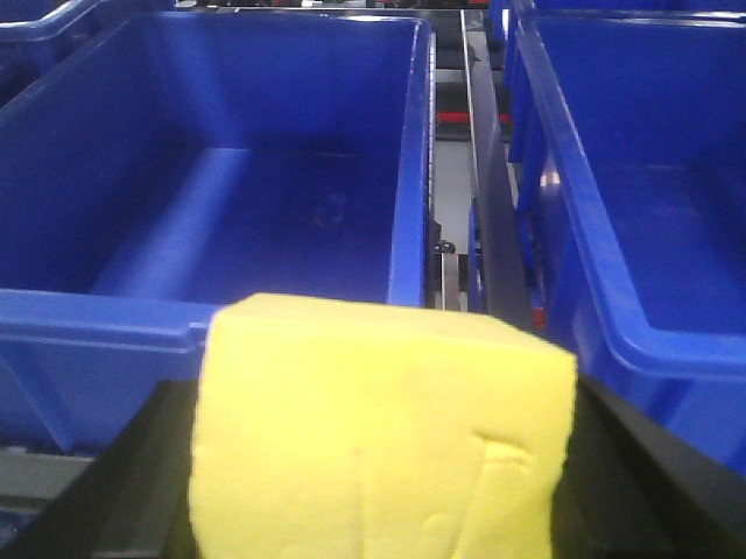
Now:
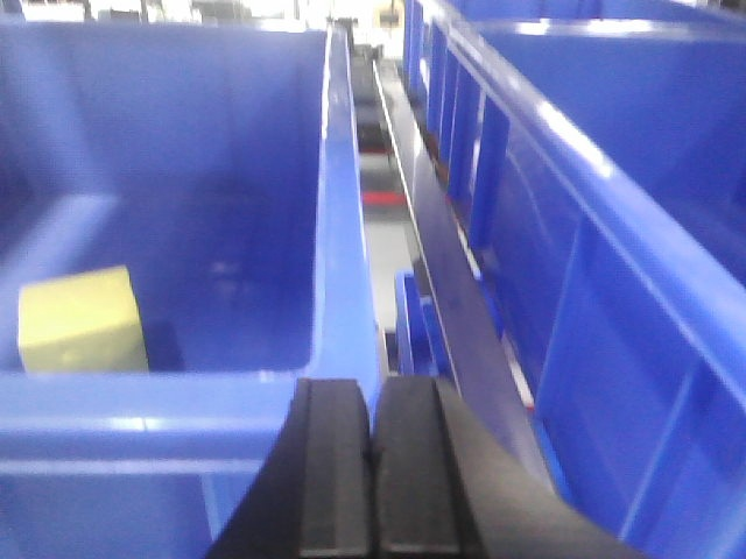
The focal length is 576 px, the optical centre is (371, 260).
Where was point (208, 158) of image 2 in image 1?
[315, 122]
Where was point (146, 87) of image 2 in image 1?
[270, 66]
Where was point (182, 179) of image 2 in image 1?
[295, 137]
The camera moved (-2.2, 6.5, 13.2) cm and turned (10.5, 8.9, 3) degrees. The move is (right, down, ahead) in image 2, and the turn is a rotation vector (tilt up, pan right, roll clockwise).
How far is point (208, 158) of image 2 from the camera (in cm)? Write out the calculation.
Match in image 1: (315, 122)
Lens distortion: small
Without the rotation = (315, 122) rotated by (-10.5, -8.9, -3) degrees = (221, 233)
Shift in y = 233 - 158 = 75 px
Pixels from centre = 233 - 260 = -27 px
Depth = (focal length × move down - pixels from centre × move ahead) / shift = (576 × 6.5 - (-27) × 13.2) / 75 = (3744 - (-356.4)) / 75 = 4100.4 / 75 = 54.7 cm
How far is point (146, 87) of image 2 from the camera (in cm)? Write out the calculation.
Match in image 1: (270, 66)
Lens distortion: small
Without the rotation = (270, 66) rotated by (-10.5, -8.9, -3) degrees = (173, 180)
Shift in y = 180 - 87 = 93 px
Pixels from centre = 180 - 260 = -80 px
Depth = (focal length × move down - pixels from centre × move ahead) / shift = (576 × 6.5 - (-80) × 13.2) / 93 = (3744 - (-1056)) / 93 = 4800 / 93 = 51.6 cm
